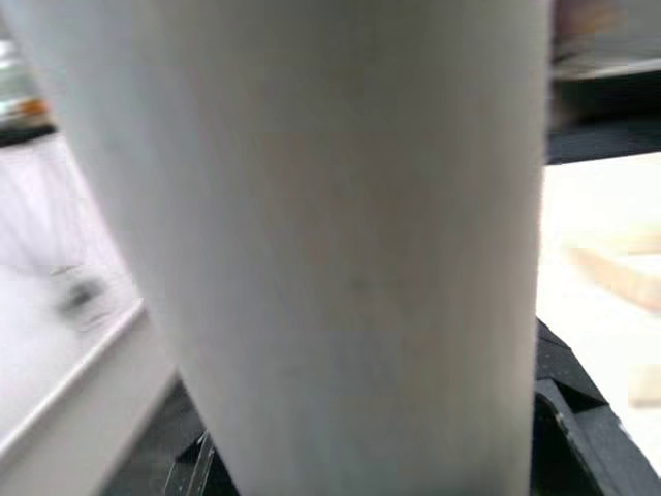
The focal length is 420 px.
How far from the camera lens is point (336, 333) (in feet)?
0.172

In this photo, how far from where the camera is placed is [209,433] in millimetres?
64

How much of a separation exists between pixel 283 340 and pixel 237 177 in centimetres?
2.1

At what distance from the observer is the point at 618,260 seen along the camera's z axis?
265mm

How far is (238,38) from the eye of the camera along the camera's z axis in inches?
1.71

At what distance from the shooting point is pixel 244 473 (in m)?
0.061

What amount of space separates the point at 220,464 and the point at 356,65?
0.057 m

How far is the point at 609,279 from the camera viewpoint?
0.866ft

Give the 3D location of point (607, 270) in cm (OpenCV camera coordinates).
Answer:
(17.7, 1.6, 26.8)

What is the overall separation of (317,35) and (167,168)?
0.072 feet

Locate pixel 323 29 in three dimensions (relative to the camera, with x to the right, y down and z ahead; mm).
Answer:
(0, -22, 43)

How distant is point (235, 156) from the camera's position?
0.047m

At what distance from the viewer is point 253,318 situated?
53 mm

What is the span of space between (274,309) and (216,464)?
1.10 inches

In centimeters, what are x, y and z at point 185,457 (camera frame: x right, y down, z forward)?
(-2.1, 3.1, 6.1)

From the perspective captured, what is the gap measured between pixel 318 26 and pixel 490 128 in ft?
0.075

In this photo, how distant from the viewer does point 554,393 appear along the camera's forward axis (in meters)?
0.063
